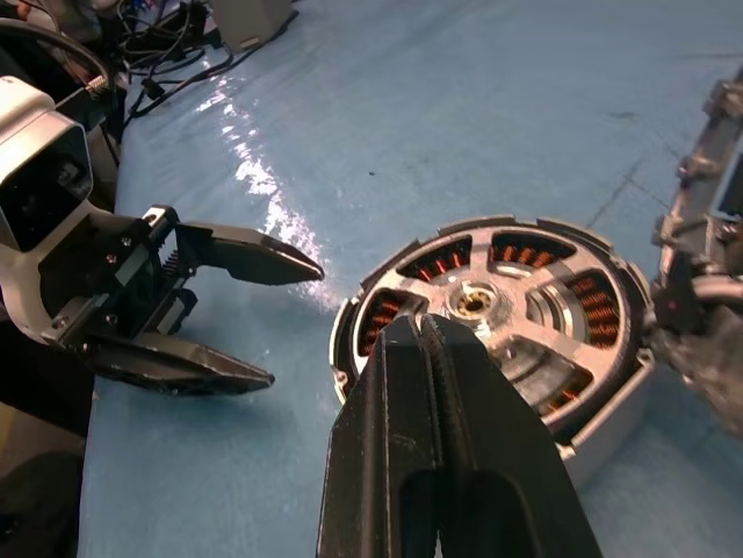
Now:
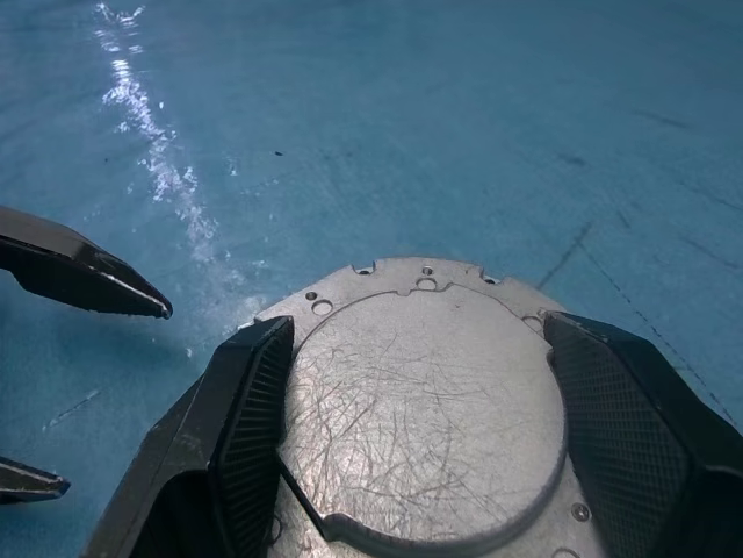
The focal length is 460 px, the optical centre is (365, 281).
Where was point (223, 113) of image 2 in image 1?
[327, 157]
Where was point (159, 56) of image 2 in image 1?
[274, 129]
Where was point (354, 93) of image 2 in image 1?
[426, 115]
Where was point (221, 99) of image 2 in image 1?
[323, 147]
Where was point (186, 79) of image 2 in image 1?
[296, 140]
